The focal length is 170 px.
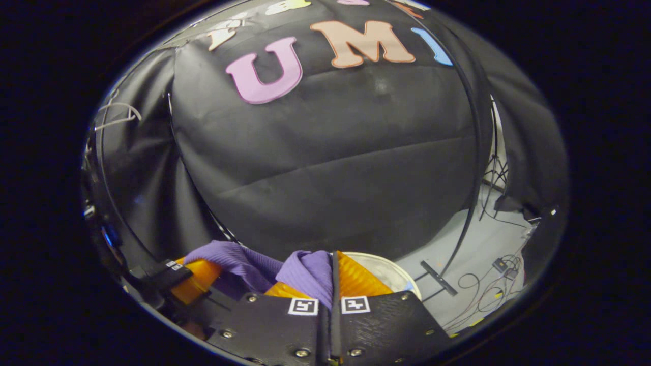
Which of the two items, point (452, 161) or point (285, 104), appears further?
point (452, 161)

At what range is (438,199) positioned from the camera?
605 millimetres

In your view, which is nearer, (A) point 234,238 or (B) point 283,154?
(B) point 283,154

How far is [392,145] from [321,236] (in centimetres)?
48.4

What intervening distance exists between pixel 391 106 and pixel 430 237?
0.78 m

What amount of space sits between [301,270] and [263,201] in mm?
530

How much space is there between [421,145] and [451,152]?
170mm

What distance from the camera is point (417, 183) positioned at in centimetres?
56.4

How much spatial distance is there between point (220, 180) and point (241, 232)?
28.0 cm

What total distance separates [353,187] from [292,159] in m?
0.24

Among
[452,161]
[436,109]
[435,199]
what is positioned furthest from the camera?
[435,199]

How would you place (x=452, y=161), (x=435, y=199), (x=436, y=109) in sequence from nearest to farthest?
(x=436, y=109), (x=452, y=161), (x=435, y=199)

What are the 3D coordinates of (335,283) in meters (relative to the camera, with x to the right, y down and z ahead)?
(0.006, 0.071, 0.088)

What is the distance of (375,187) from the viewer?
567 millimetres

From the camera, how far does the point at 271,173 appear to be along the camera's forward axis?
550 mm

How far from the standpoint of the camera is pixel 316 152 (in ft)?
1.72

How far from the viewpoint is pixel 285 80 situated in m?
0.43

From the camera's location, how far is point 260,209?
0.59 m

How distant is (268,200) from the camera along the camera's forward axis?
1.908 ft

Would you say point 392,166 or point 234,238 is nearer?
point 392,166

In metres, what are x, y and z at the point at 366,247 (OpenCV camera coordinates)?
(0.186, 0.317, 0.692)

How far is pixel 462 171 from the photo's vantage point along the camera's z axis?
1.809 feet

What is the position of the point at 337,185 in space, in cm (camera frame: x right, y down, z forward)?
(3.9, -0.7, 56.6)
